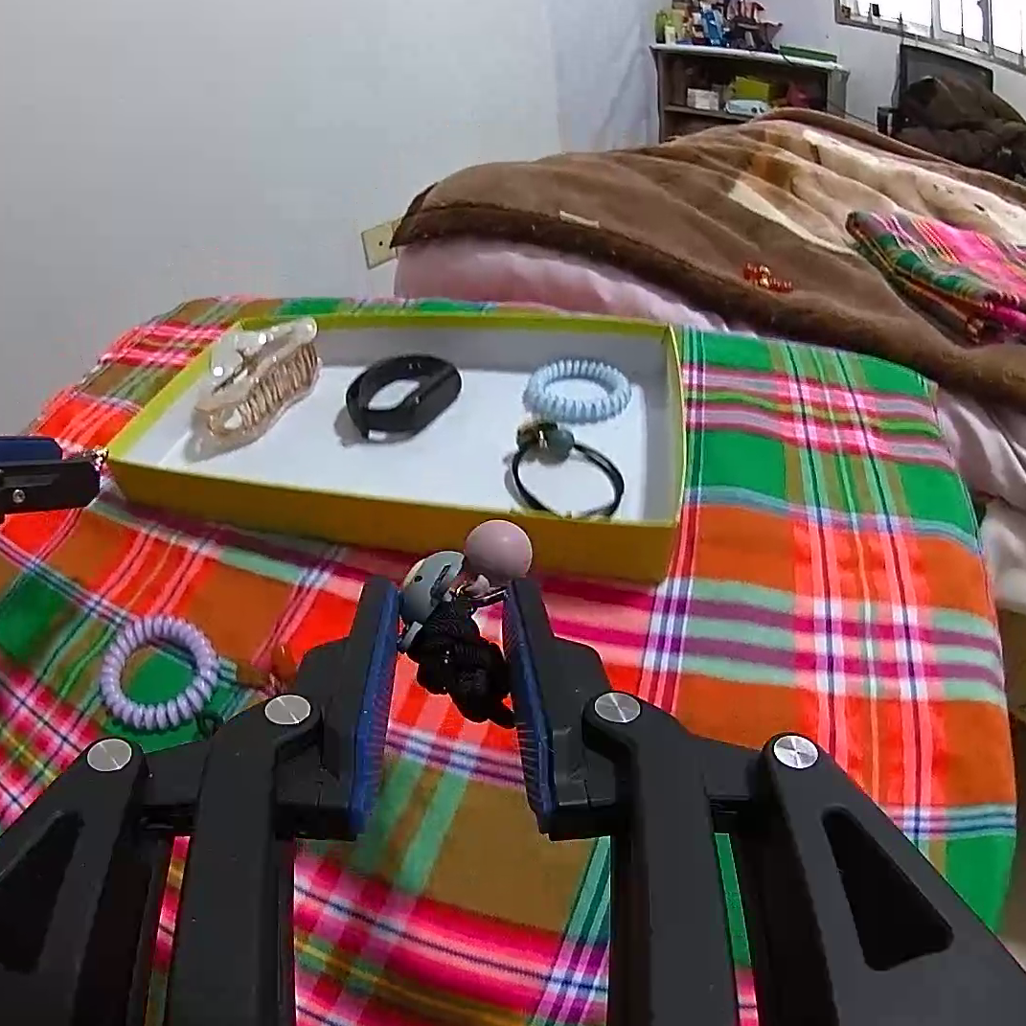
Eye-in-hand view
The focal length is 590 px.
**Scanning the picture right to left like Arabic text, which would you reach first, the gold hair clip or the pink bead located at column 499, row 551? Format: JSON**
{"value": "the pink bead"}

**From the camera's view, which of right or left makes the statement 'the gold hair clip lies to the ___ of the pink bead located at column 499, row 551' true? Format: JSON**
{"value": "left"}

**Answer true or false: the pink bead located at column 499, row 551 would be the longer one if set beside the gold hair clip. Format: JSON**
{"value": "false"}

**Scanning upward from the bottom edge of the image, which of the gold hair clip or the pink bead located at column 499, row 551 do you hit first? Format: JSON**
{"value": "the pink bead"}

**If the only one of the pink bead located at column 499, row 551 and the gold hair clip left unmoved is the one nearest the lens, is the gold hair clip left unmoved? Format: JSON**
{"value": "no"}

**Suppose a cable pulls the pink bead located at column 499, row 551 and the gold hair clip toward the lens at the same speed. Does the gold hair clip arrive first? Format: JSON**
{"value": "no"}

